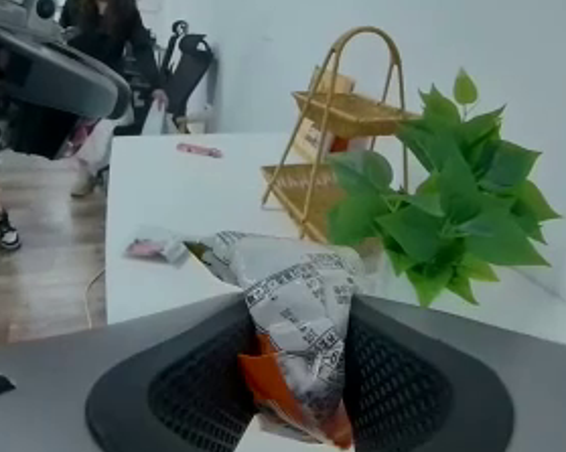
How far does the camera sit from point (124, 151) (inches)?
28.0 in
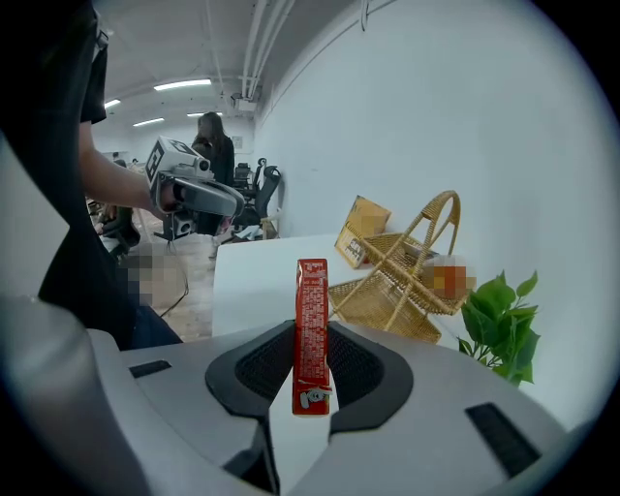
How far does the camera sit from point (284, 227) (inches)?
71.6 in
